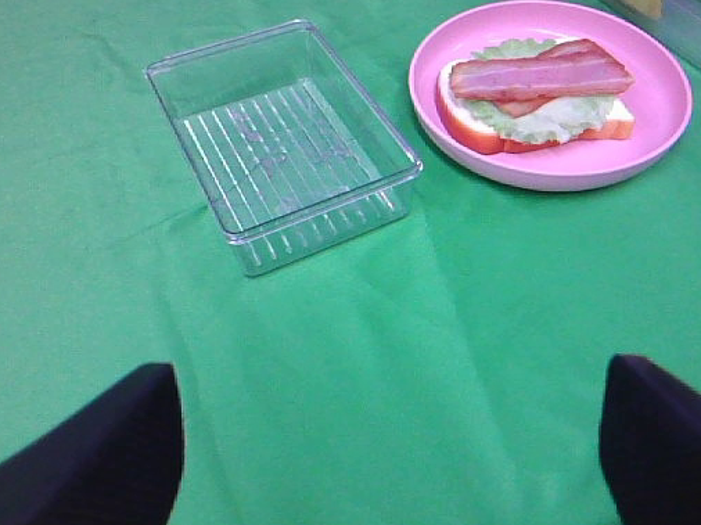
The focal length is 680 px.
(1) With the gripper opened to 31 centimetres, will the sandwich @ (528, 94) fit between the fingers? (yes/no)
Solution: yes
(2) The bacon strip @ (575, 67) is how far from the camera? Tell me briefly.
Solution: 52.0 centimetres.
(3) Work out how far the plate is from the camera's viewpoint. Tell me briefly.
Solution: 53.2 centimetres from the camera.
